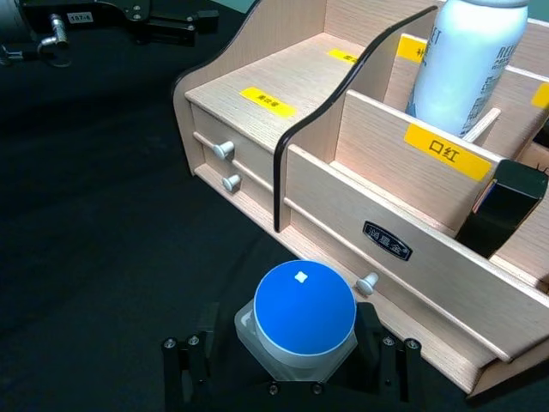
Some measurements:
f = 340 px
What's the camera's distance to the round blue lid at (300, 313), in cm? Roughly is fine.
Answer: Approx. 17 cm
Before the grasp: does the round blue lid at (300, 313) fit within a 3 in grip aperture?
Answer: Yes
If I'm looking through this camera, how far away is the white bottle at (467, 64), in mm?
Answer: Approx. 177 mm
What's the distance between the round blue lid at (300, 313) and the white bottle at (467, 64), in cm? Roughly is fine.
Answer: Approx. 16 cm
